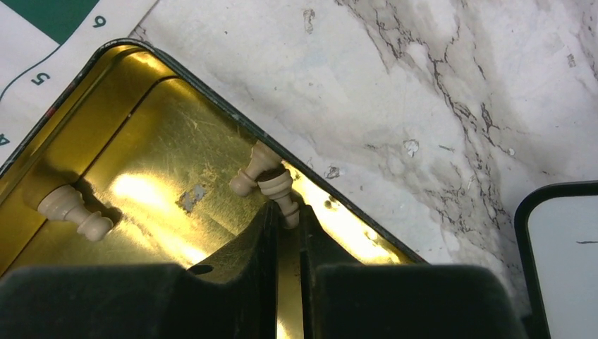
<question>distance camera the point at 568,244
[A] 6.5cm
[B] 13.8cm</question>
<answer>B</answer>
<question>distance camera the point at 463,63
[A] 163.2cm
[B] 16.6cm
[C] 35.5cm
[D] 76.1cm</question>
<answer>B</answer>
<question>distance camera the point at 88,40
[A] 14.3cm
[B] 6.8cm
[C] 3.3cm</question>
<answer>A</answer>
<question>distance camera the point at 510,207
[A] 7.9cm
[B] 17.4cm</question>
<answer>B</answer>
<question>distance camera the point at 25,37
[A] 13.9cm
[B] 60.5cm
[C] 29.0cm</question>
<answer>A</answer>
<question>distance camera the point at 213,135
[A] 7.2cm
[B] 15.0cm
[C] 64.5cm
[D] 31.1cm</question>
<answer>B</answer>
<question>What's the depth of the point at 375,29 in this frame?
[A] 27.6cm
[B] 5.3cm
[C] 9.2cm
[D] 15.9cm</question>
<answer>D</answer>
